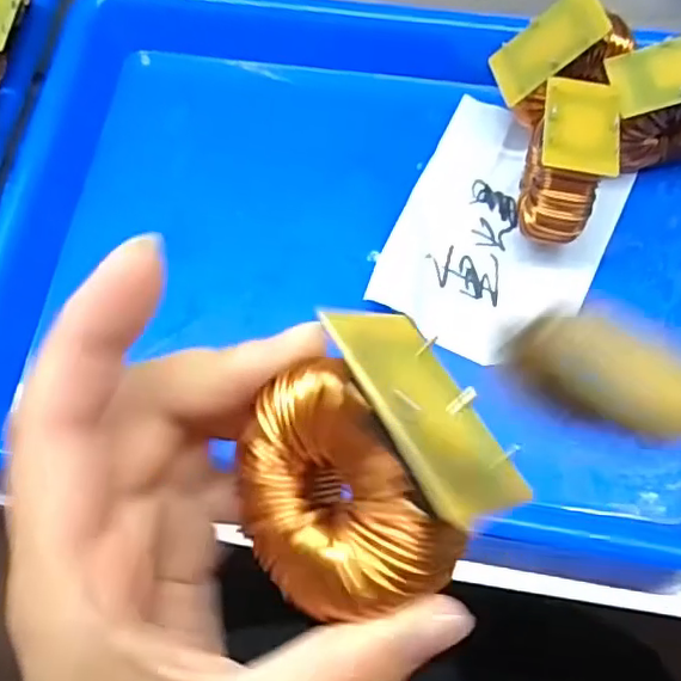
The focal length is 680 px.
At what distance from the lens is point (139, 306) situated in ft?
0.445

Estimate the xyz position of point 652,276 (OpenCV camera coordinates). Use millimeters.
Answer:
(145, -28, 314)

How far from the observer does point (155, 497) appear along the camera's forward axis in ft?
0.522

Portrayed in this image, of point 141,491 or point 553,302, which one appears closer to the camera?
point 141,491

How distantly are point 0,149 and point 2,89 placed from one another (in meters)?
0.034

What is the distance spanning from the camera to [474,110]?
0.354 meters

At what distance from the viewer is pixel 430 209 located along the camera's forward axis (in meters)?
0.331

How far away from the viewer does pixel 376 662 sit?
0.428 ft

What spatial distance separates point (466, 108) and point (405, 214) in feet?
0.238

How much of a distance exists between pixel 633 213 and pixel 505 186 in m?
0.062

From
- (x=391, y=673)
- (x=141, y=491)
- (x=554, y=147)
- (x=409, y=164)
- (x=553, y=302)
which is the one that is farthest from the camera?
(x=409, y=164)

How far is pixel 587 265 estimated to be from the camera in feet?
1.046

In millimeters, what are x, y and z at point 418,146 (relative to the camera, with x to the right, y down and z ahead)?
(40, -95, 351)

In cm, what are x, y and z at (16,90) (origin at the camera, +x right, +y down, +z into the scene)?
(-15.6, -11.9, 34.9)

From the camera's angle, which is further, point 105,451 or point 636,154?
point 636,154

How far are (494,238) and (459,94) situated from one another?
83mm

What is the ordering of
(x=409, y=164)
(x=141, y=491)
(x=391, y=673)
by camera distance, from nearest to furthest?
(x=391, y=673)
(x=141, y=491)
(x=409, y=164)

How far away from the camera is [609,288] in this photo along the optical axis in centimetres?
31.3

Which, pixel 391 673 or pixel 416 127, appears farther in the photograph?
pixel 416 127

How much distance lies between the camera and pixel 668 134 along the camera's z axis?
319 mm

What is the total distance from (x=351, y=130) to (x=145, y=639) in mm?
285

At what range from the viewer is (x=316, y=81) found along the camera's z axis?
37.4cm

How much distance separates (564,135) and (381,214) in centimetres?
9.3
